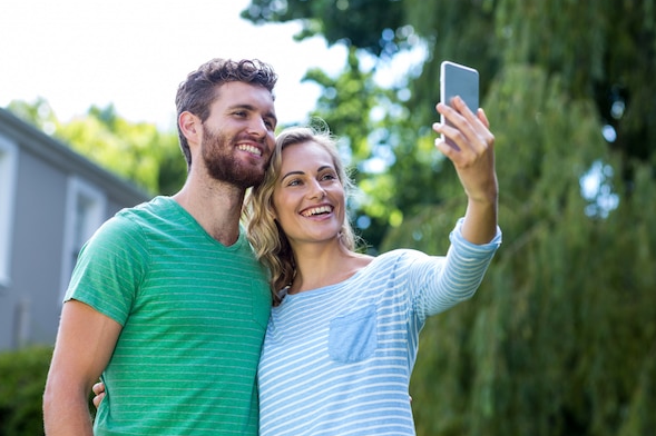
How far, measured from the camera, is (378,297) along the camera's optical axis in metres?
3.10

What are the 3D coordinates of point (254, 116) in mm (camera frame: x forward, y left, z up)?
(3346, 218, 302)

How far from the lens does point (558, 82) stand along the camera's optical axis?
288 inches

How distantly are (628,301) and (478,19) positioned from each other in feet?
10.9

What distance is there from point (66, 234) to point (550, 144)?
854 cm

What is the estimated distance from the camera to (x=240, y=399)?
309cm

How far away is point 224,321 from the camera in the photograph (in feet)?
10.3

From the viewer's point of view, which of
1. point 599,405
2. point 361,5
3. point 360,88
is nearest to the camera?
point 599,405

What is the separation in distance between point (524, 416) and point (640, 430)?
69 centimetres

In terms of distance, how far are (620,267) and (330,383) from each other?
13.1 feet

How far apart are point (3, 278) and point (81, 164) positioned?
7.04ft

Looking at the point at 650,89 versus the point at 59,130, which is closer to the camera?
the point at 650,89

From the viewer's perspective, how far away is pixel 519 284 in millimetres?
6740

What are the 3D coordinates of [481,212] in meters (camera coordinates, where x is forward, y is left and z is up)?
(2.72, -0.37, 0.01)

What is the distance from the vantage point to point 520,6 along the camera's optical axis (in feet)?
24.2

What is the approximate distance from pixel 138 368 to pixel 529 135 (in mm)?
4587

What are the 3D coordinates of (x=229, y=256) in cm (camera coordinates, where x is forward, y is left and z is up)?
(330, 29, -11)

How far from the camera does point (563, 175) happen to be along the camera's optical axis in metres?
6.92

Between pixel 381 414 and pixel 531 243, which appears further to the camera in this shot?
pixel 531 243

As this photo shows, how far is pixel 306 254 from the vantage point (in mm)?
3440

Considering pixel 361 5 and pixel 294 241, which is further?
pixel 361 5

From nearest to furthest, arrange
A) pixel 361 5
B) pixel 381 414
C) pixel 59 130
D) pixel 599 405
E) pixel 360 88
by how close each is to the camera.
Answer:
pixel 381 414 < pixel 599 405 < pixel 361 5 < pixel 360 88 < pixel 59 130

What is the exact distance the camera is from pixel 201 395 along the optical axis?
303 cm
